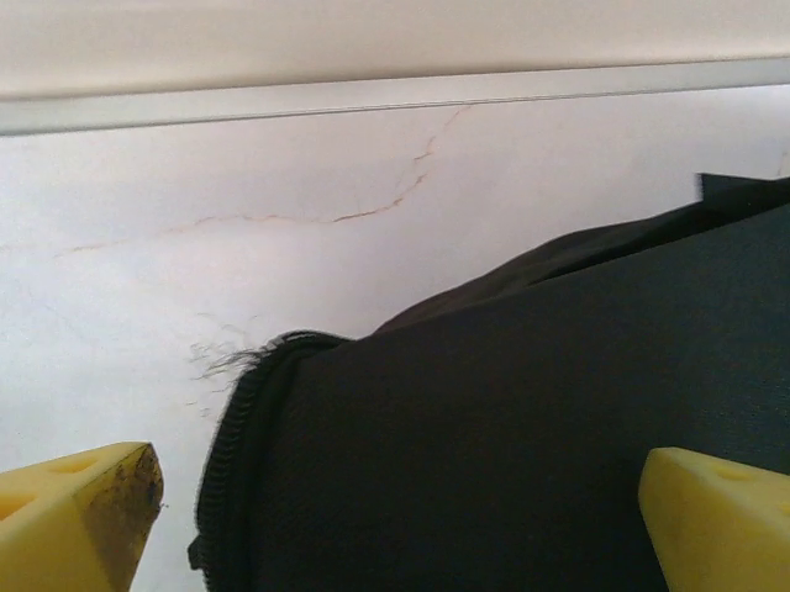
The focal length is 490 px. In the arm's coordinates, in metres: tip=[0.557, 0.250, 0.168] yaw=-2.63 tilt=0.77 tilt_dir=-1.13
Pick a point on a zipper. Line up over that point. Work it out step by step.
Zipper: pixel (220, 548)
Spot straight below the gripper: (398, 468)
Error right in the image ~ -0.033 m
Error up in the image ~ -0.014 m
Image right, in the arm's axes = (cos(yaw), sin(yaw)) = (cos(-2.63), sin(-2.63)) = (-0.872, -0.490)
Image up, in the arm's axes = (-sin(yaw), cos(yaw)) = (0.490, -0.872)
Move = error right * image right + error up * image up = -0.033 * (-0.872, -0.490) + (-0.014) * (0.490, -0.872) = (0.022, 0.028) m
Target = tip + move = (0.557, 0.250) + (0.022, 0.028) = (0.579, 0.278) m
Distance to move = sqrt(0.022**2 + 0.028**2) = 0.036 m
Already lined up (within 0.02 m)? 0.036 >= 0.02, so no
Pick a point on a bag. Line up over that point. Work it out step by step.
Bag: pixel (462, 449)
Spot straight below the gripper: (398, 468)
Error right in the image ~ 0.014 m
Error up in the image ~ 0.004 m
Image right, in the arm's axes = (cos(yaw), sin(yaw)) = (cos(-2.63), sin(-2.63)) = (-0.872, -0.490)
Image up, in the arm's axes = (-sin(yaw), cos(yaw)) = (0.490, -0.872)
Move = error right * image right + error up * image up = 0.014 * (-0.872, -0.490) + 0.004 * (0.490, -0.872) = (-0.010, -0.010) m
Target = tip + move = (0.557, 0.250) + (-0.010, -0.010) = (0.547, 0.240) m
Distance to move = sqrt((-0.010)**2 + (-0.010)**2) = 0.014 m
Already lined up (within 0.02 m)? 0.014 < 0.02, so yes
